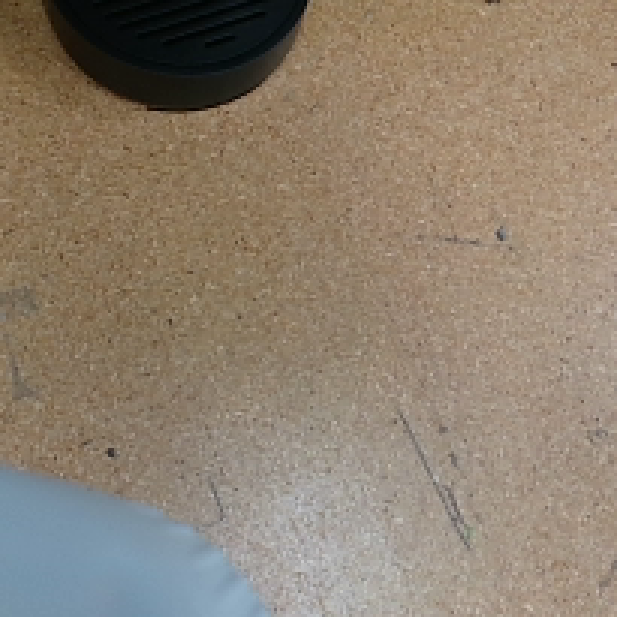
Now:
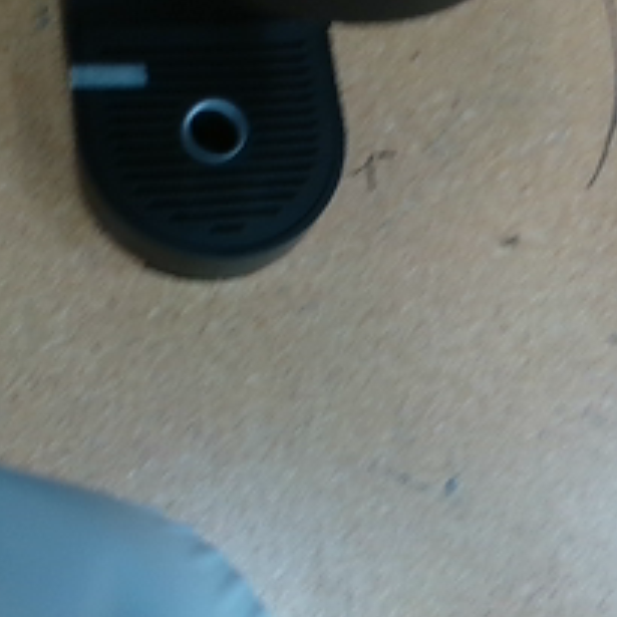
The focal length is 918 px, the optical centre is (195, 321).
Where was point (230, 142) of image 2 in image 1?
out of view
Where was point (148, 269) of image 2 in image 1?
[153, 111]
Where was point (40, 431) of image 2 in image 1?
[95, 283]
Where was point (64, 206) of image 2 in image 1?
[54, 72]
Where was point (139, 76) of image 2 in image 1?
out of view
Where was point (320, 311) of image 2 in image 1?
[330, 107]
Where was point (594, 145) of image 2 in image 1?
out of view
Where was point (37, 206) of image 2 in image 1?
[29, 77]
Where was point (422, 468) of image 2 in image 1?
[470, 225]
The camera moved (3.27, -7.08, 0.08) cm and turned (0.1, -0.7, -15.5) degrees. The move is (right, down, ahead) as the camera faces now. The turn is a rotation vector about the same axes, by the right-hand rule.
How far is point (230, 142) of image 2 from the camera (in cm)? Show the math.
In image 1: out of view, so can't triangulate
Estimated depth ≈ 40.0 cm
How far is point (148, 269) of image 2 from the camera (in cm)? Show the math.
In image 1: (153, 111)
Lens distortion: small
Without the rotation = (153, 111) rotated by (-0.1, 0.7, 15.5) degrees = (222, 111)
Parallax in y = 111 − 269 = -158 px
Pixels from centre = 111 − 321 = -210 px
Depth = (focal length × move down − pixels from centre × move ahead) / parallax = (918 × (-7.08) − (-210) × 0.08) / (-158) = (-6499.44 − (-16.8)) / (-158) = -6482.64 / (-158) = 41.0 cm
